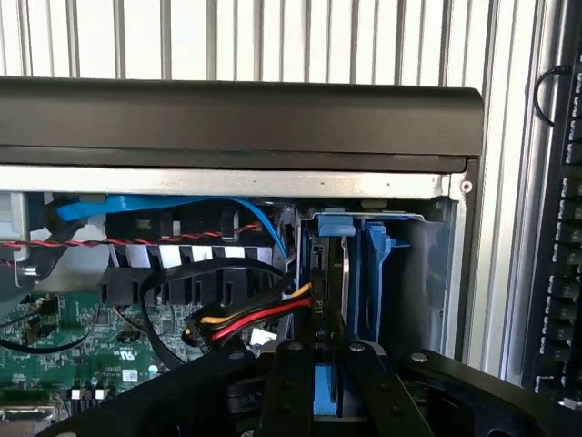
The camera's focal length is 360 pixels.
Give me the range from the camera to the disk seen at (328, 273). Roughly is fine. 7 in
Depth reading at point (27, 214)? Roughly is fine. 6 in
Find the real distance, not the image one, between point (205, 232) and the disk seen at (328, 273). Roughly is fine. 3 in
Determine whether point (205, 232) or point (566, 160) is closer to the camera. point (205, 232)
